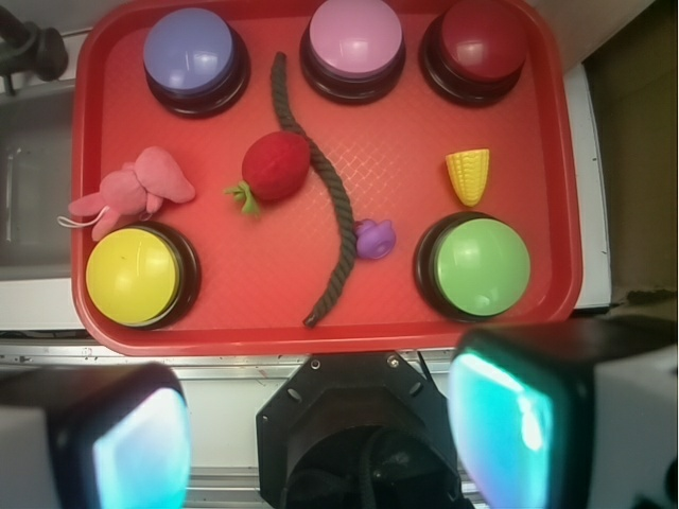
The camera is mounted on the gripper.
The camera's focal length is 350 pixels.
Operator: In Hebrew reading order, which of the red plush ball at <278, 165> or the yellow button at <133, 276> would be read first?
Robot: the red plush ball
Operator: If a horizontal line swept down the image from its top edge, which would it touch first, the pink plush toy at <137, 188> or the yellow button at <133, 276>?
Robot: the pink plush toy
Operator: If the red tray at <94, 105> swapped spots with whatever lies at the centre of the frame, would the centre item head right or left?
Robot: left
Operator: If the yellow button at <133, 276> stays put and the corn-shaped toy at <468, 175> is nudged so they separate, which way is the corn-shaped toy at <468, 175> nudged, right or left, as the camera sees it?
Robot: right
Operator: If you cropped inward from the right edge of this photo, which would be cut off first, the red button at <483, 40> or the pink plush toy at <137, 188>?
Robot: the red button
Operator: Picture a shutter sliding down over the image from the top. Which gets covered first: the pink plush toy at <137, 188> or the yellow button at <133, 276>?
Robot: the pink plush toy
